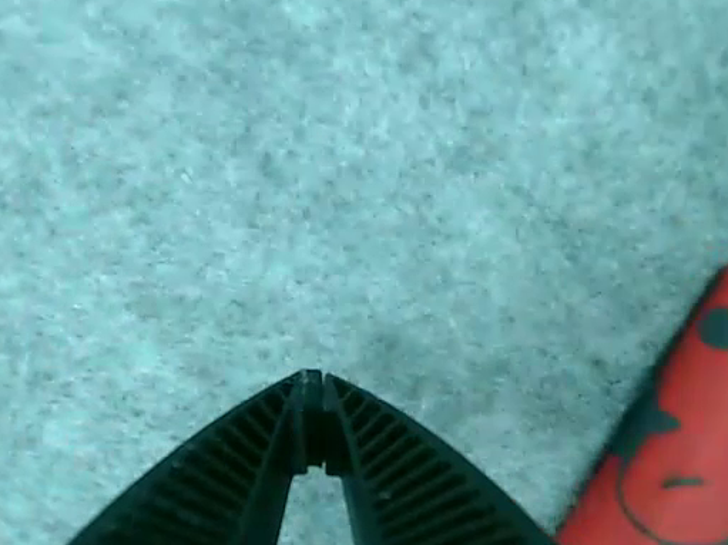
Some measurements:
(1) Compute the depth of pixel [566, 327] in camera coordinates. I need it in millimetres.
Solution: About 147 millimetres.
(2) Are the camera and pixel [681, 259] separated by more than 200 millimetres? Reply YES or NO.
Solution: NO
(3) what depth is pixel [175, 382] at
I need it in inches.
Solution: Close to 5.8 inches.
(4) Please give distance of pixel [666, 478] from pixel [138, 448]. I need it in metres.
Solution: I'd say 0.122 metres.
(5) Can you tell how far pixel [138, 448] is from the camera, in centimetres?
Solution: Roughly 15.1 centimetres.
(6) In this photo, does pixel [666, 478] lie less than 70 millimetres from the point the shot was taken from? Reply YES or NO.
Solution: NO
